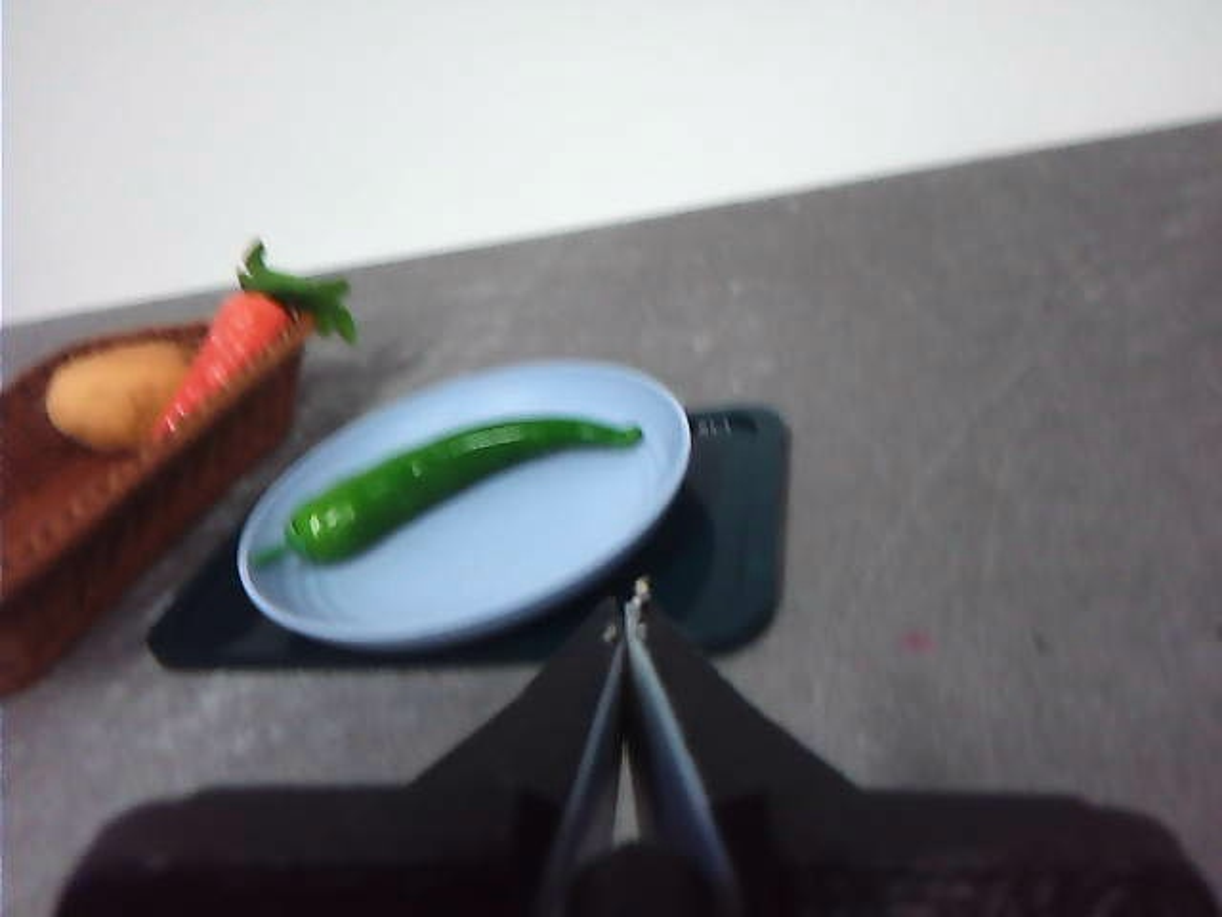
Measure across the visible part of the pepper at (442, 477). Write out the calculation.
True size ≈ 14.2 cm
Edges: (286, 540), (587, 420)
Size in pixels = √((587 − 286)² + (540 − 420)²) = 324 px
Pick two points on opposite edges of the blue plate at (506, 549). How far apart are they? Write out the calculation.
True size ≈ 18.9 cm
Edges: (244, 589), (686, 428)
Size in pixels = √((686 − 244)² + (589 − 428)²) = 470 px
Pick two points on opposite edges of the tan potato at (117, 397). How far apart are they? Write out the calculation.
True size ≈ 5.9 cm
Edges: (117, 346), (117, 449)
Size in pixels = 449 − 346 = 103 px
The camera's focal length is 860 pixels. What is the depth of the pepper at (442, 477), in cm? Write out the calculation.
Depth = focal length × true size / size in pixels = 860 × 14.2 / 324 = 37.7 cm
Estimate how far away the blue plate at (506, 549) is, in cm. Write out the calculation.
Depth = focal length × true size / size in pixels = 860 × 18.9 / 470 = 34.6 cm
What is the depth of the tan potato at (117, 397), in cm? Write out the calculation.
Depth = focal length × true size / size in pixels = 860 × 5.9 / 103 = 49.3 cm
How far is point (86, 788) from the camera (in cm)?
30.8
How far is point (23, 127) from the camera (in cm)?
77.3
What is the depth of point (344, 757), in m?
0.295
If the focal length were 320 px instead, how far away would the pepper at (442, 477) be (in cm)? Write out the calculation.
Depth = focal length × true size / size in pixels = 320 × 14.2 / 324 = 14.0 cm
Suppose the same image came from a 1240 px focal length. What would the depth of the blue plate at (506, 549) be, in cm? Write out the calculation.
Depth = focal length × true size / size in pixels = 1240 × 18.9 / 470 = 49.9 cm
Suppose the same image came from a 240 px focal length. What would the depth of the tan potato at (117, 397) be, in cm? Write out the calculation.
Depth = focal length × true size / size in pixels = 240 × 5.9 / 103 = 13.7 cm
